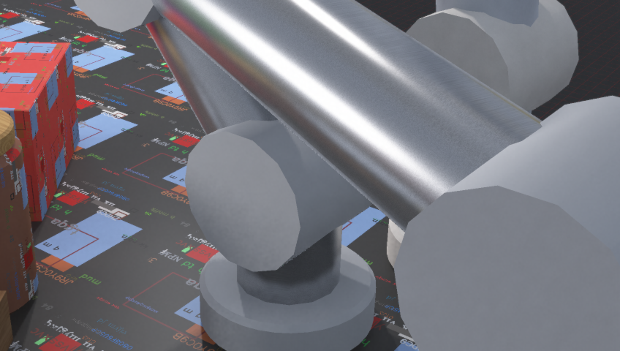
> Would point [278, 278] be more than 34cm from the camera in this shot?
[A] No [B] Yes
[B] Yes
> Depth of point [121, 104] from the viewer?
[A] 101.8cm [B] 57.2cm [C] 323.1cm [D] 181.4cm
[A] 101.8cm
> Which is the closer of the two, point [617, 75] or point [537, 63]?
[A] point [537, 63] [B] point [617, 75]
[A] point [537, 63]
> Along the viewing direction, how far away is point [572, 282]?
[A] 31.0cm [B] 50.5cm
[A] 31.0cm
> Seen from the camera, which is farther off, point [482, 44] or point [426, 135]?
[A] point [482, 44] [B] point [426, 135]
[A] point [482, 44]
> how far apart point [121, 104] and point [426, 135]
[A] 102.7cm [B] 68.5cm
[B] 68.5cm
